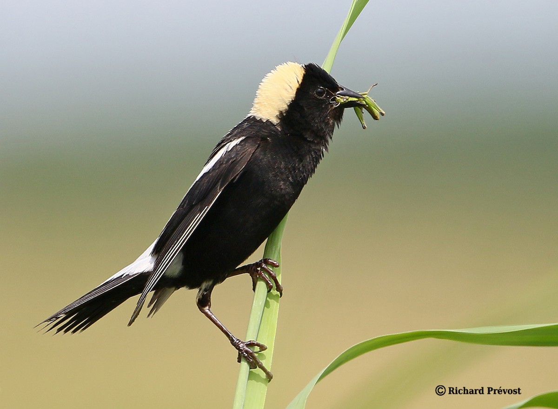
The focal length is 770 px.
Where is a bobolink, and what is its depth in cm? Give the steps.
Position in the image: (231, 202)
Edge pixels: (77, 330), (334, 82)
Size in pixels = √((334 - 77)² + (330 - 82)²) = 357 px
Physical size ≈ 15.5 cm
Depth = focal length · physical size / size in pixels = 770 · 15.5 / 357 = 33.4 cm
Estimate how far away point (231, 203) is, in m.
0.332
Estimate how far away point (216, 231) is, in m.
0.334
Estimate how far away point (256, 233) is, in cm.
32.5
